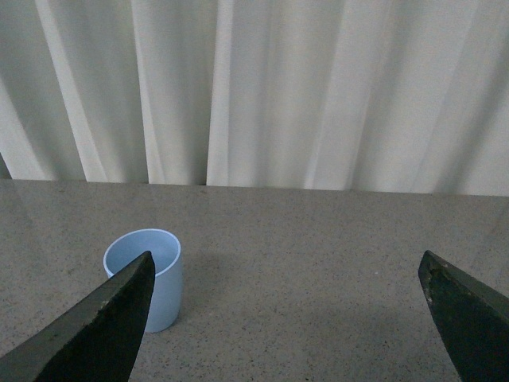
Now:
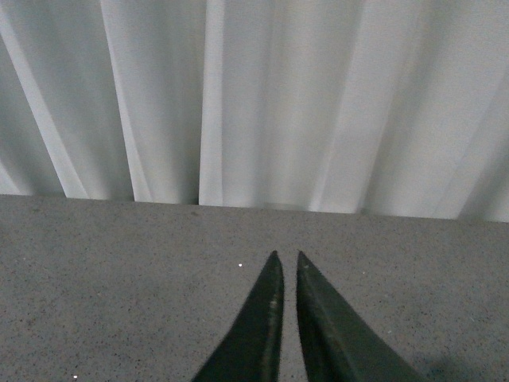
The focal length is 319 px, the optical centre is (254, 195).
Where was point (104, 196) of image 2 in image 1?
[121, 180]
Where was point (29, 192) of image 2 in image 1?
[53, 178]
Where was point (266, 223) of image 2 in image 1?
[266, 198]
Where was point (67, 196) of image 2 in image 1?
[88, 180]
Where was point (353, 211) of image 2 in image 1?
[342, 188]
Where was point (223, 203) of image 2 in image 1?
[228, 183]
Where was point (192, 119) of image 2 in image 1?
[202, 108]
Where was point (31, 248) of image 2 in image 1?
[61, 220]
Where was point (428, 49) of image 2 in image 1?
[397, 44]
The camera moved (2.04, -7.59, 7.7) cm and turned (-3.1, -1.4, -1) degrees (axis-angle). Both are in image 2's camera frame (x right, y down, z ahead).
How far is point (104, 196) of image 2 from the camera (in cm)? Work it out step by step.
Match in image 1: (121, 180)
Lens distortion: small
Corrected for the turn = (121, 180) rotated by (3.1, 1.4, 1) degrees = (130, 161)
Disparity in y = 161 - 196 = -35 px
Pixels from centre = 161 - 195 = -34 px
Depth = (focal length * move down - pixels from centre * move ahead) / disparity = (319 * (-7.59) - (-34) * 7.7) / (-35) = (-2421.21 - (-261.8)) / (-35) = -2159.41 / (-35) = 61.7 cm
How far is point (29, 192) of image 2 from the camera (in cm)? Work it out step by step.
Match in image 1: (53, 178)
Lens distortion: small
Corrected for the turn = (53, 178) rotated by (3.1, 1.4, 1) degrees = (63, 158)
Disparity in x = 63 - 29 = 34 px
Pixels from centre = 63 - 254 = -191 px
Depth = (focal length * move right - pixels from centre * move ahead) / disparity = (319 * 2.04 - (-191) * 7.7) / 34 = (650.76 - (-1470.7)) / 34 = 2121.46 / 34 = 62.4 cm
